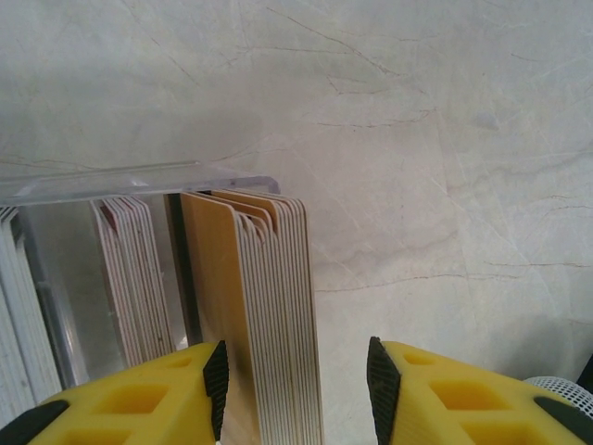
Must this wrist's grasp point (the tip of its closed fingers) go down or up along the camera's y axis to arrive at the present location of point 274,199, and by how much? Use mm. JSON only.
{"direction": "up", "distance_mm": 41}

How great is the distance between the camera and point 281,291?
84mm

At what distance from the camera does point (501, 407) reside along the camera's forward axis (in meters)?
0.061

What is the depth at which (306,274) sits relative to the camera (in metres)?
0.086

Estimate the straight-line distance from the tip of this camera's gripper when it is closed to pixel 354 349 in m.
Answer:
0.098

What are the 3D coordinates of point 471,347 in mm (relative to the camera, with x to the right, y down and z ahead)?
(97, 66, 195)

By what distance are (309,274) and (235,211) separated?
0.074 feet

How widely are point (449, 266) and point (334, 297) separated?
61 millimetres

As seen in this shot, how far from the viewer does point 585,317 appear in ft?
0.672

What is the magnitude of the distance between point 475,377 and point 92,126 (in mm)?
148

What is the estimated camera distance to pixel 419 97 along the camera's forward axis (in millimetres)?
159

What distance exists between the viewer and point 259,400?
3.45 inches

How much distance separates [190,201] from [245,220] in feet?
0.104

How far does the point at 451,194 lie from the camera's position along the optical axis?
17.2cm

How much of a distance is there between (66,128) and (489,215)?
0.191 metres

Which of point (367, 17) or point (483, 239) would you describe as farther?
point (483, 239)

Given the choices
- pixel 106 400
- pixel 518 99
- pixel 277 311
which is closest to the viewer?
pixel 106 400

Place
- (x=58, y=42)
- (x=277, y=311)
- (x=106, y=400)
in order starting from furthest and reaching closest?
(x=58, y=42)
(x=277, y=311)
(x=106, y=400)

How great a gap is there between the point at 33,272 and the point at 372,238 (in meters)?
0.130

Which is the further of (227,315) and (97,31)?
(97,31)

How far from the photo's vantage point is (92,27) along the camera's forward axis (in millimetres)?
132

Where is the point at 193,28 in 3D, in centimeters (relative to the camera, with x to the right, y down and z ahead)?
(-3.8, -7.4, 13.8)

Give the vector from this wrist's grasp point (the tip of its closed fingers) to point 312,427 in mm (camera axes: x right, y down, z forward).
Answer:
(4, 19, 3)

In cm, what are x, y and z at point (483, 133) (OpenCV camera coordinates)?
(8.9, -4.2, 16.8)

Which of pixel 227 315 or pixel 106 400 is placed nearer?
pixel 106 400

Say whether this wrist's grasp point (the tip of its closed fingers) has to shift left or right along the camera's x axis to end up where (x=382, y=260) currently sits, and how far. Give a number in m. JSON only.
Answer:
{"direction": "right", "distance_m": 0.041}

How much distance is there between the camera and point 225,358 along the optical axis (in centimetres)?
9.2
